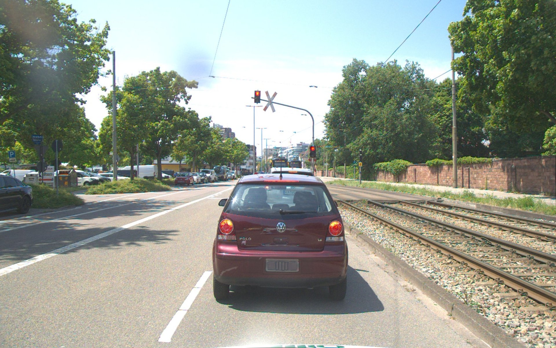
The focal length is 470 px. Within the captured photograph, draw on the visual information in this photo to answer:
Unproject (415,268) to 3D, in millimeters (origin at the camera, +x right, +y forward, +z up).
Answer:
(2033, 7121, -1403)

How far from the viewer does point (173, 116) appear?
50913 mm

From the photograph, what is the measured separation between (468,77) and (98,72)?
20.6m

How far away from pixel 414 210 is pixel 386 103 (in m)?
50.4

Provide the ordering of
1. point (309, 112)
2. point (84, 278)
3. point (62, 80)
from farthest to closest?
1. point (309, 112)
2. point (62, 80)
3. point (84, 278)

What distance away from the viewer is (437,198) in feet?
80.9

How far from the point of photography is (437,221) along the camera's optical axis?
1418 centimetres

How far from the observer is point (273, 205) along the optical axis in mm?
6379

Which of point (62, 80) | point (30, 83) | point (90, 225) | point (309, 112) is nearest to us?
point (90, 225)

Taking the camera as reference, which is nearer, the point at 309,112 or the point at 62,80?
the point at 62,80

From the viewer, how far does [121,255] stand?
27.1 feet

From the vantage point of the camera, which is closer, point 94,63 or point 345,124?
point 94,63

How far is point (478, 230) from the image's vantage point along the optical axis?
498 inches

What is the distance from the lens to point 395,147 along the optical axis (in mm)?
68577

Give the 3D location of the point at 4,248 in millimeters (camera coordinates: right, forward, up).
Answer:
(-5423, 9127, -1440)

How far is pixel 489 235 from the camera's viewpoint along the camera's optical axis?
34.8 feet

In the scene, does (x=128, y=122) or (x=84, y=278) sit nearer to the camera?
(x=84, y=278)

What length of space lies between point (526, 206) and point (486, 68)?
8357mm

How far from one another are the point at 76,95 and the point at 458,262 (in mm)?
21646

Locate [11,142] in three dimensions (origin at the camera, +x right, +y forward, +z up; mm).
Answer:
(-22514, 38833, 2231)

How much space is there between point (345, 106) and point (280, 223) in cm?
6938

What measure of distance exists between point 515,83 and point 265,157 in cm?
4790

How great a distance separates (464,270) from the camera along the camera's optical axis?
7.59m
